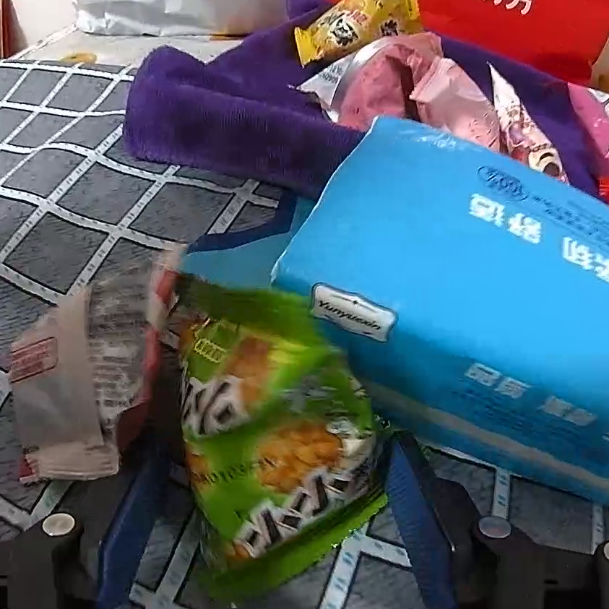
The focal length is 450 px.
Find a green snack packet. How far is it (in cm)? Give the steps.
Location: (277, 415)
Edge pixels: (185, 443), (374, 417)
Size in pixels = √((374 − 185)² + (443 − 417)²) = 191 px
Real size ≈ 4.4 cm
Depth = focal length × real size / size in pixels = 450 × 4.4 / 191 = 10.4 cm
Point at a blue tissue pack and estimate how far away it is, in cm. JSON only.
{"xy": [506, 318], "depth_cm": 9.1}
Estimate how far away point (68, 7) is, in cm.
48.4
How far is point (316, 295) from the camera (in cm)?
9.8
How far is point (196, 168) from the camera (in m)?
0.205
